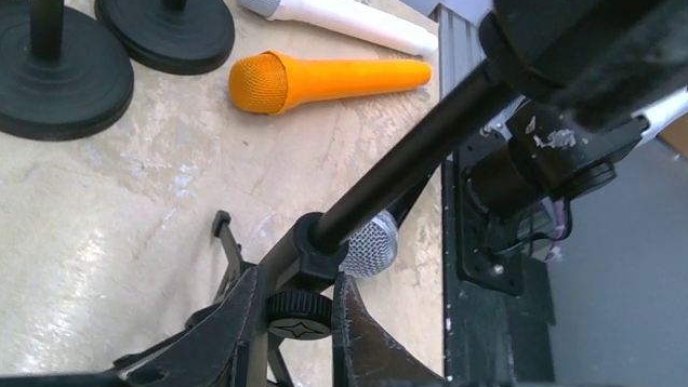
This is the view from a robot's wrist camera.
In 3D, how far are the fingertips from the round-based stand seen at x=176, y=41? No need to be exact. It measures 28 centimeters.
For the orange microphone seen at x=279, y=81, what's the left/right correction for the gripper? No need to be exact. Should be 3 centimeters left.
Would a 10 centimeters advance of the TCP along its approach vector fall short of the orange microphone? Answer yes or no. yes
